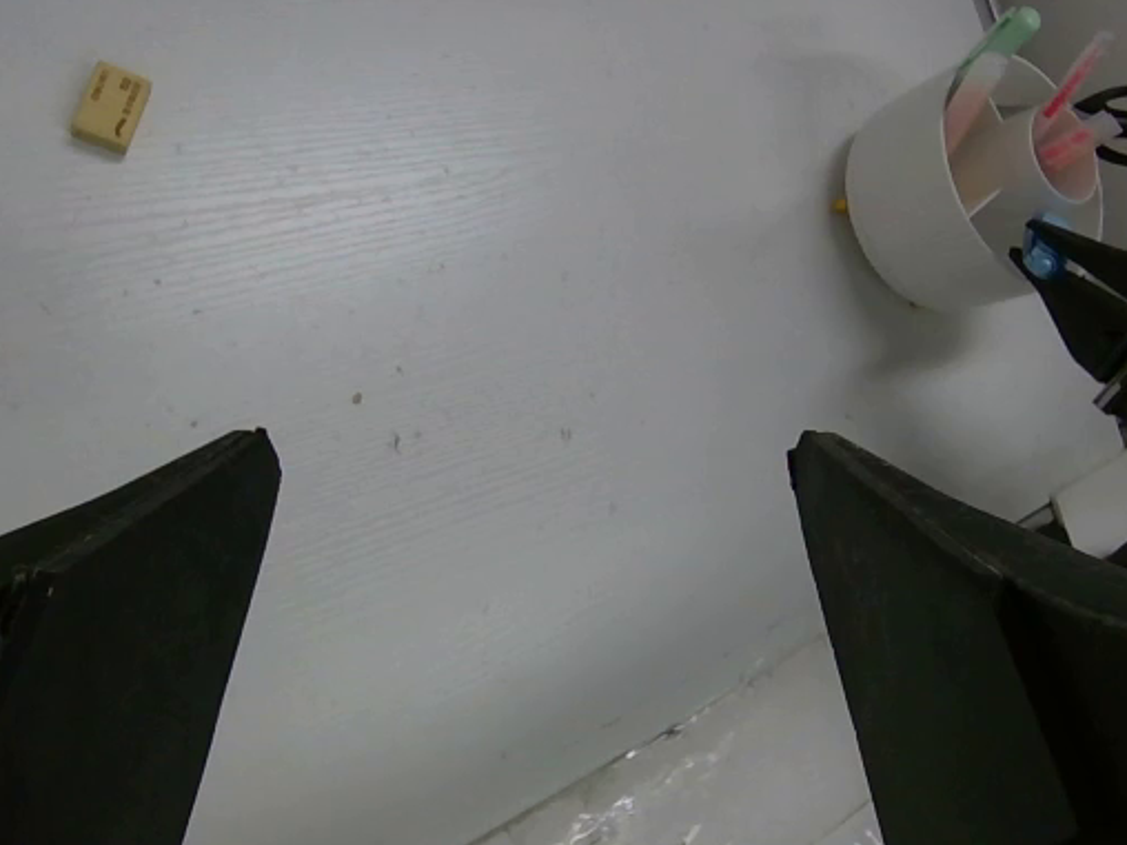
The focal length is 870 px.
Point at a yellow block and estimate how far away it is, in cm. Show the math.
Position in the image: (114, 96)
Edges: (96, 143), (126, 71)
Apparent size = √((126 - 96)² + (143 - 71)²) = 78 px
Physical size ≈ 3.4 cm
Depth = focal length · physical size / apparent size = 870 · 3.4 / 78 = 37.9 cm
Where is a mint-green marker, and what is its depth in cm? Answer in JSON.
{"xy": [1008, 36], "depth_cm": 47.2}
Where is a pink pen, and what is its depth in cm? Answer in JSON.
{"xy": [1101, 43], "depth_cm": 45.2}
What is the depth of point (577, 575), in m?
0.434
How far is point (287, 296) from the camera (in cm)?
39.2
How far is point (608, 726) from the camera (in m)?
0.428
